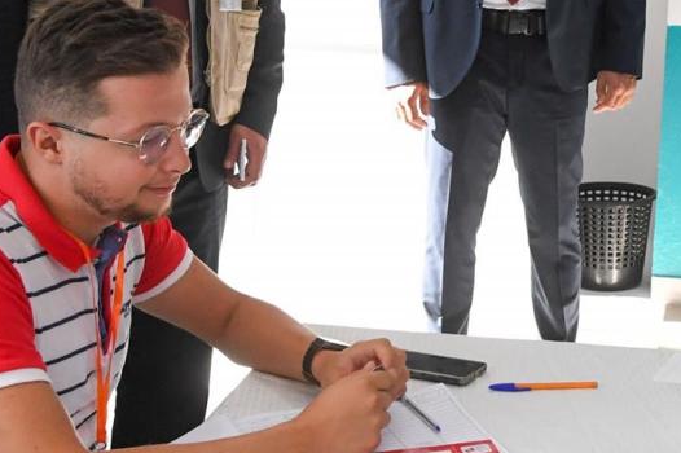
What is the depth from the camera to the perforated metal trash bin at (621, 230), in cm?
496.1
